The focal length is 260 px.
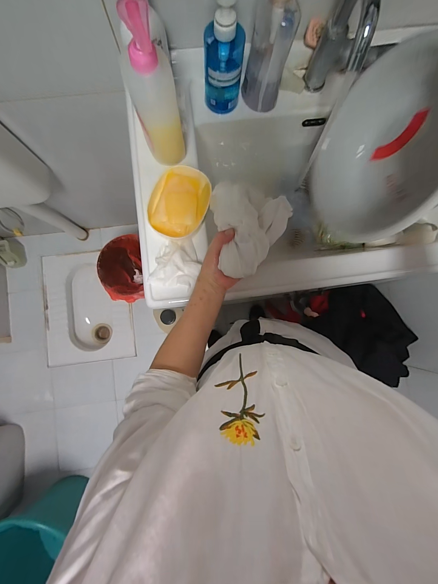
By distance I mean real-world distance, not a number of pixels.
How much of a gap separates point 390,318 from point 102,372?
136.2 centimetres

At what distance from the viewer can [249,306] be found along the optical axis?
1356mm

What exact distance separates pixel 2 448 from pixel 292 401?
1507mm

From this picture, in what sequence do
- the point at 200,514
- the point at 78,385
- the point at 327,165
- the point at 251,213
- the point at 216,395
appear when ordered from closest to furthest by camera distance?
1. the point at 200,514
2. the point at 216,395
3. the point at 251,213
4. the point at 327,165
5. the point at 78,385

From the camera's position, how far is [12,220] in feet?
3.409

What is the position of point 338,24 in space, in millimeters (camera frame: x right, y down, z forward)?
(199, -447, 425)

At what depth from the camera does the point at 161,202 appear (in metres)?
0.469

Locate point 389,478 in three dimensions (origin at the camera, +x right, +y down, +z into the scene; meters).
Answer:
(0.121, 0.132, 0.181)

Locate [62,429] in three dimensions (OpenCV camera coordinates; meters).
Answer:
(-0.815, 0.717, 1.327)

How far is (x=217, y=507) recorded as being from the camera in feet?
0.584

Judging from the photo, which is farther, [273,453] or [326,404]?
[326,404]

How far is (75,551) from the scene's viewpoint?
0.175 m

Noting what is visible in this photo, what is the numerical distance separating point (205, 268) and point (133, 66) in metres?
0.289

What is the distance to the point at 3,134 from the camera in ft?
2.056

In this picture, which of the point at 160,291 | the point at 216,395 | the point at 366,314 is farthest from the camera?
the point at 366,314

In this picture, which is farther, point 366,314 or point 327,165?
point 366,314

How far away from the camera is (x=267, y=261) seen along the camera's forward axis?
640mm

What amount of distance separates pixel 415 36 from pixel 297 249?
38.3 cm

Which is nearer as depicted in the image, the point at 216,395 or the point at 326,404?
the point at 326,404

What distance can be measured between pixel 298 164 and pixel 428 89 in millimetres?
246

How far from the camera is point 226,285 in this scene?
455 millimetres

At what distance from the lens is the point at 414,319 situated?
2.953ft

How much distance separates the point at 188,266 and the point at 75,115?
1045 mm
